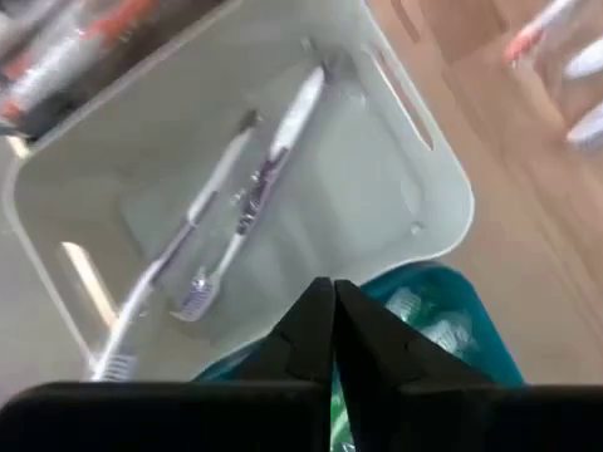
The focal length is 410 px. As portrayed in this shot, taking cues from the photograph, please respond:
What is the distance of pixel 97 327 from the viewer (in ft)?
0.703

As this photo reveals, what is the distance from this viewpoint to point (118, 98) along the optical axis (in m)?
0.195

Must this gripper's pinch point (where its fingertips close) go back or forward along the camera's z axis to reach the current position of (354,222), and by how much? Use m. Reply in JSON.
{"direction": "forward", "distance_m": 0.141}

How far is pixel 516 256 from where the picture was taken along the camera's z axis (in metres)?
0.236

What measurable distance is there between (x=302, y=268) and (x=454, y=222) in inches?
4.35

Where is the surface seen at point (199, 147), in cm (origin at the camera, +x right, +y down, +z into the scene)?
(-6.6, -5.1, 26.4)

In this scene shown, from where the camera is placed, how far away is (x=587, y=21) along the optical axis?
0.724ft

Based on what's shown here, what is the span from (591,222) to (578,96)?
0.071 metres

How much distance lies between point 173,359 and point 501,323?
19.4cm

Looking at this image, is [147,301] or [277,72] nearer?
[147,301]

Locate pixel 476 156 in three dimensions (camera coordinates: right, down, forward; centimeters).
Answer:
(10.2, -4.1, 23.7)

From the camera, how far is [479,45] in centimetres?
23.3

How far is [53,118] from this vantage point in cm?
22.8

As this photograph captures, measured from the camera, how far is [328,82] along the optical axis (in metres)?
0.244

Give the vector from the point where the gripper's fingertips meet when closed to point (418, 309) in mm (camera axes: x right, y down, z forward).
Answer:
(53, 25, 109)

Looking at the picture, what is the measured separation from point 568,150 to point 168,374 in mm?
254

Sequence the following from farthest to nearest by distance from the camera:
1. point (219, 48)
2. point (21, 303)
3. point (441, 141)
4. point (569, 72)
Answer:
1. point (21, 303)
2. point (569, 72)
3. point (219, 48)
4. point (441, 141)

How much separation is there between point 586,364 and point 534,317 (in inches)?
1.55

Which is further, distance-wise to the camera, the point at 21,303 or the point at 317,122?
the point at 21,303

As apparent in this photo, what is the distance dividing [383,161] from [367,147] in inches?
0.51

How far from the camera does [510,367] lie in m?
0.187

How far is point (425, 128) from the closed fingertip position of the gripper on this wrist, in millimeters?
103

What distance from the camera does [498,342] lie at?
0.189m

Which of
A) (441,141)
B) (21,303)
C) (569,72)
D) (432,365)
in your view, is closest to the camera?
(432,365)

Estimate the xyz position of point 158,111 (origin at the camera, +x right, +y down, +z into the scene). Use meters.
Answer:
(-0.078, -0.063, 0.222)

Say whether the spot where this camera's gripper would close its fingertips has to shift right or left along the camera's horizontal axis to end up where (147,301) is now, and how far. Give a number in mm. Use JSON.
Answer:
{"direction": "left", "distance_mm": 91}
